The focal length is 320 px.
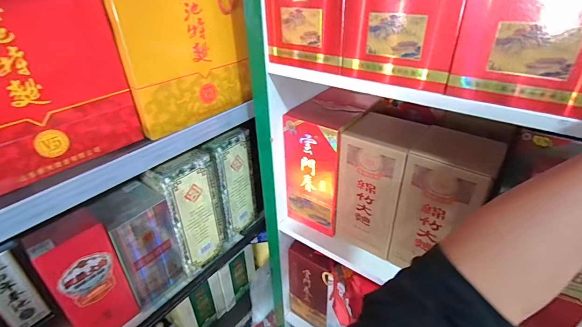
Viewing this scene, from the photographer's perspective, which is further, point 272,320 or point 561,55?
point 272,320

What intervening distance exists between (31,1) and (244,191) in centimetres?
54.0

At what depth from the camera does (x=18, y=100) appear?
0.414 metres

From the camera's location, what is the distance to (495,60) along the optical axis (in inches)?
14.16

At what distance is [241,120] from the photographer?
26.41 inches

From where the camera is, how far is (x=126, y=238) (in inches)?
22.26

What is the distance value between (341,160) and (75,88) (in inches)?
17.88

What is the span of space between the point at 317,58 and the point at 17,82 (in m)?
0.410

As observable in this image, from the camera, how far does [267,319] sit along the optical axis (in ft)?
3.897

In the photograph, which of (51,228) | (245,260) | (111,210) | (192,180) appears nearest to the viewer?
(51,228)

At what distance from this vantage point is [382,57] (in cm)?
43.9

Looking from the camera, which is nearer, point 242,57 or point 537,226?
point 537,226

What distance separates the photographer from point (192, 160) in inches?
25.02

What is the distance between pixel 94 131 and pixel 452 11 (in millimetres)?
528

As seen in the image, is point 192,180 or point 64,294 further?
point 192,180

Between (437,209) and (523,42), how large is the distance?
0.961ft

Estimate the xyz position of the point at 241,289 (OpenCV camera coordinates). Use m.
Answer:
(-0.163, 0.415, 1.039)

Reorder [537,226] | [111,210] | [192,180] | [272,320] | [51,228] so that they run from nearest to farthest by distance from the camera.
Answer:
[537,226]
[51,228]
[111,210]
[192,180]
[272,320]

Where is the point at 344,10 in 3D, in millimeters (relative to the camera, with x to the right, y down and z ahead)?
(75, -214, 443)

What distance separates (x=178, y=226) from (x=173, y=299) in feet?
0.577

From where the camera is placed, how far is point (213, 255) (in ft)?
2.527

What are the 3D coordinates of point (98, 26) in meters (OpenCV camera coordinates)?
(-0.280, -0.199, 0.460)

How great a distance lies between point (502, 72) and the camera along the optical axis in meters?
0.360
